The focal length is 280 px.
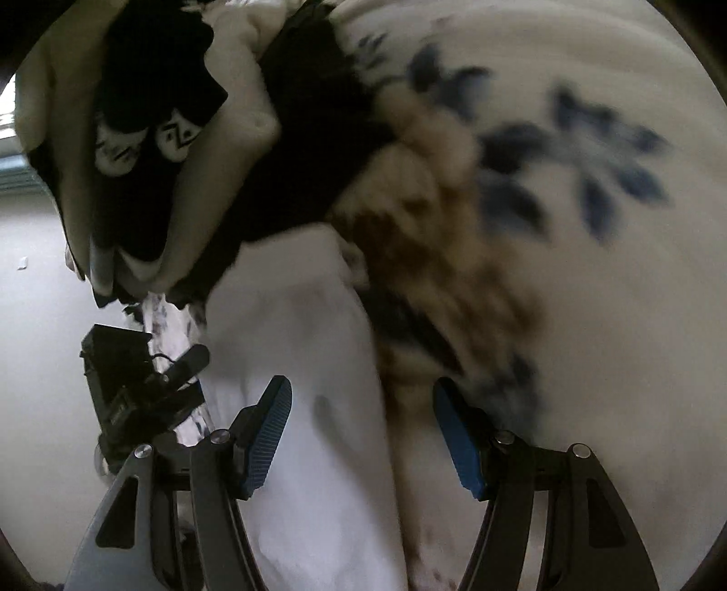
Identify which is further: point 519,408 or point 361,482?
point 361,482

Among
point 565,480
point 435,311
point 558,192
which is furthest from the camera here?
point 435,311

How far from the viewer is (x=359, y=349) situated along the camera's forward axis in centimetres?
13.2

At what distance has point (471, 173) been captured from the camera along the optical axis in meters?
0.099

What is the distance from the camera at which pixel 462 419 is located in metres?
0.086

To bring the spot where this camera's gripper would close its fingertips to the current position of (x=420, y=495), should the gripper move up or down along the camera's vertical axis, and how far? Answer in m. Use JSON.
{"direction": "down", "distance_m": 0.061}

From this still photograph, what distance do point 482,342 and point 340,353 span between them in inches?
2.68

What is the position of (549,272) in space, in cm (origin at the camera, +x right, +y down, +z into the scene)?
(6.6, -1.3, 8.2)

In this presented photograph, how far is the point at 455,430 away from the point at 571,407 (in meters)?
0.045

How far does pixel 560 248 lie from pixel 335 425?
0.131 m

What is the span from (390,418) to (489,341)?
0.208 ft

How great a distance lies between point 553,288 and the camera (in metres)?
0.081

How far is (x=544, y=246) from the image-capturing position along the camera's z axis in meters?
0.083

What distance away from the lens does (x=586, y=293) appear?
0.072 meters

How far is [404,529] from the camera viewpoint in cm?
12.7

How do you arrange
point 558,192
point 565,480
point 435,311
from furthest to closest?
point 435,311 > point 558,192 > point 565,480

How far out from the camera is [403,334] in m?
0.125

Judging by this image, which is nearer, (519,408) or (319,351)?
(519,408)

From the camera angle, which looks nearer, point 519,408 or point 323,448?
point 519,408

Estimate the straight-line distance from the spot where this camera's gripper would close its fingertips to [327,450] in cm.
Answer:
4.6

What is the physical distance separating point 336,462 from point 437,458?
5.5 centimetres

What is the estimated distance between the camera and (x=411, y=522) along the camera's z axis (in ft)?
0.405

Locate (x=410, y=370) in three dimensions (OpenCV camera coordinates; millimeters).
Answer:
(22, 28, 123)

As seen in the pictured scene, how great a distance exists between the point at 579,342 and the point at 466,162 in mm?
84

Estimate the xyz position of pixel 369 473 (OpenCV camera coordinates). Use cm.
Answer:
(0.4, 8.6, 12.8)

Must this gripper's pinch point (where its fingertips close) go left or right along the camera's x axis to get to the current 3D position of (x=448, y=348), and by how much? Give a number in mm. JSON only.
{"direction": "right", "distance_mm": 35}

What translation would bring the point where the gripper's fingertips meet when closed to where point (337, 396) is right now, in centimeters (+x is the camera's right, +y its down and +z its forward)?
(-1.4, 0.8, 0.8)
